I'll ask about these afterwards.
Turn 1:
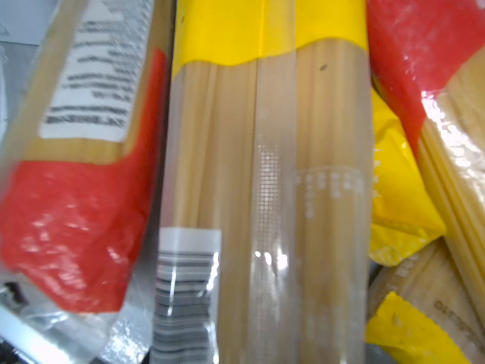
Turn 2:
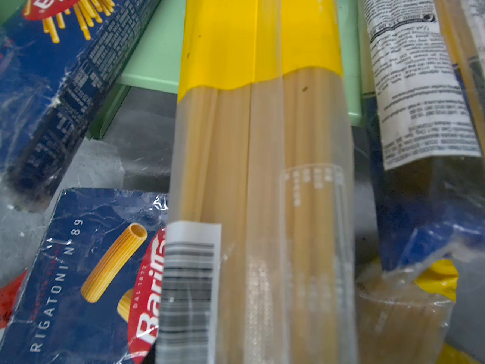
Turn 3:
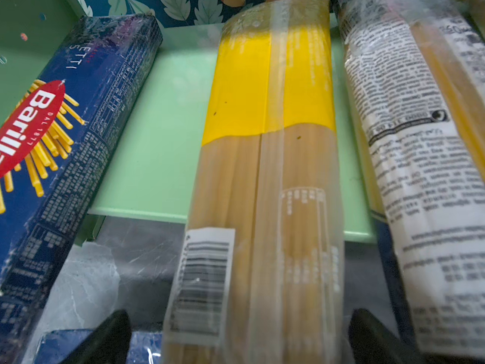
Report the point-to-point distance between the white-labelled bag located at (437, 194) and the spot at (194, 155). 5.1 inches
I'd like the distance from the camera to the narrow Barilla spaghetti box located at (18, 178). 5.2 inches
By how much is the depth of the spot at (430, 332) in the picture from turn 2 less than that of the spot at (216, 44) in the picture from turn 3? 1.9 inches
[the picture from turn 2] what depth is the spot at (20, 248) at 10.2 inches
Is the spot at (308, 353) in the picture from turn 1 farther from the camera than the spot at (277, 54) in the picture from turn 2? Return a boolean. false
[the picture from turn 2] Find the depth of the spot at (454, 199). 4.0 inches
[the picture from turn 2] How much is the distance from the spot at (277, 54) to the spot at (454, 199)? 3.5 inches
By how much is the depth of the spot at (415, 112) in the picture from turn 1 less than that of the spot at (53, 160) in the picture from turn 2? 1.1 inches
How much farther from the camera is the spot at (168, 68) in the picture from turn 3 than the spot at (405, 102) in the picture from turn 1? 4.4 inches
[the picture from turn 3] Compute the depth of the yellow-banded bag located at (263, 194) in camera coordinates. 4.3 inches
